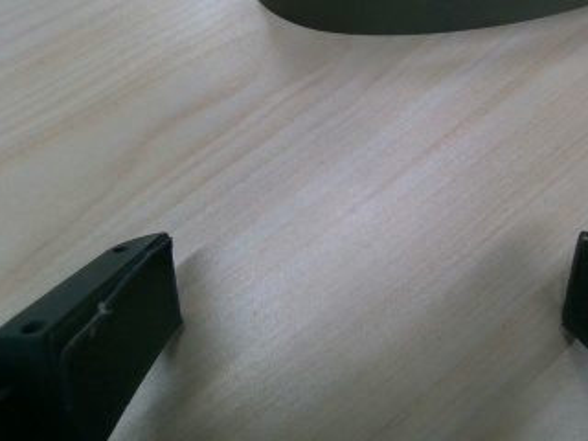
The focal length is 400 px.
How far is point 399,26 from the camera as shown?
0.117 metres

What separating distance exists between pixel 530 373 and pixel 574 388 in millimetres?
10

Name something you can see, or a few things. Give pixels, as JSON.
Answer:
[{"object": "tray", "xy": [419, 13]}]

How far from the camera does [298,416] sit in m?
0.089

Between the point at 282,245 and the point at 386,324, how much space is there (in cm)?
3.2

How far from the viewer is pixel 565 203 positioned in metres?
0.099

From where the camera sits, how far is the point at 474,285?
9.4 cm

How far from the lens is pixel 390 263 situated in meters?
0.098

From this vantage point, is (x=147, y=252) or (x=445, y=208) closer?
(x=147, y=252)

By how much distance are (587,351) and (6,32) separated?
18.7 centimetres

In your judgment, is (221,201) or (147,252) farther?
(221,201)

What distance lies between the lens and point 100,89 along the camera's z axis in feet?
0.400

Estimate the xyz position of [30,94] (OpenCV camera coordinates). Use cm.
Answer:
(-7.6, -3.7, 12.3)

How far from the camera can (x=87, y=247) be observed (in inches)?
4.17

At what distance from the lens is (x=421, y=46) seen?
0.389 feet

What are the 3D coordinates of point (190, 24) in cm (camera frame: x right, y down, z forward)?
(-3.2, -6.1, 12.8)

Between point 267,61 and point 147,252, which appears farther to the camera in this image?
point 267,61

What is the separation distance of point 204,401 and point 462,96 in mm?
105
